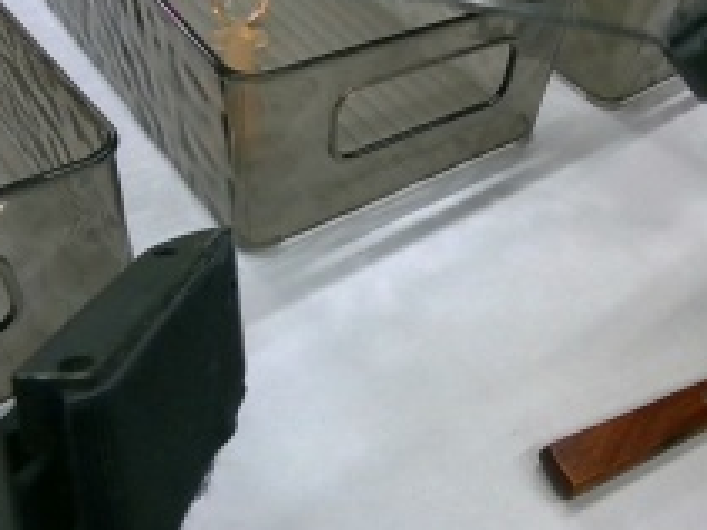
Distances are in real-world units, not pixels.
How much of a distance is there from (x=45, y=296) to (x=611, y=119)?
260mm

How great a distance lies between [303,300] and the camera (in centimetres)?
25.6

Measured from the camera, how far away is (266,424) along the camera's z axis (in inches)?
8.81

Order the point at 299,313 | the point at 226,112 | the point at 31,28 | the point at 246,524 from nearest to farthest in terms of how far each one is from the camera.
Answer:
the point at 246,524 → the point at 226,112 → the point at 299,313 → the point at 31,28

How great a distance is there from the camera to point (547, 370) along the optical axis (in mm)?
241

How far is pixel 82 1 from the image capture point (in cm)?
31.3

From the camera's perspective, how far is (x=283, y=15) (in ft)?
1.231

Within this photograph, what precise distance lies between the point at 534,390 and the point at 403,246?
0.074 m

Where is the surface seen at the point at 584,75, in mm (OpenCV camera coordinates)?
(115, -94, 346)

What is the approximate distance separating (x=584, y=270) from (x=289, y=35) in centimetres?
19.0

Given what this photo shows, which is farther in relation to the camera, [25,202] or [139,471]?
[25,202]

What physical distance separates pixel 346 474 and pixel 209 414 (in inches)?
5.21

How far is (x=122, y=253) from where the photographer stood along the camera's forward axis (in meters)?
0.213

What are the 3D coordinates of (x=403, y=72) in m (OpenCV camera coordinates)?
(0.018, -0.066, 0.245)

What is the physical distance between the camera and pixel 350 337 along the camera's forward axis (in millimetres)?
246

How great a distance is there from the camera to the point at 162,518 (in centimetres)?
7.8

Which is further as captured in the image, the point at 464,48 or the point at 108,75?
the point at 108,75

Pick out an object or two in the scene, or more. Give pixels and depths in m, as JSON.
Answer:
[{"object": "fork handles", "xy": [658, 431], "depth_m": 0.216}]
